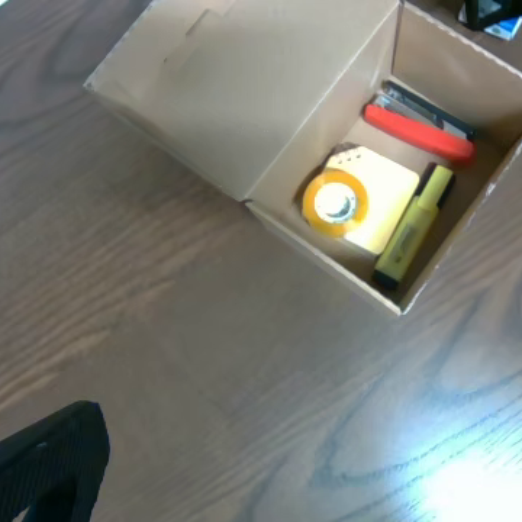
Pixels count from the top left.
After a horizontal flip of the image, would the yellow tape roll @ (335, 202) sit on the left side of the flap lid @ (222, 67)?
yes

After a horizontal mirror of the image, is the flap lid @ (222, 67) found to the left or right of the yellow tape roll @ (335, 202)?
right

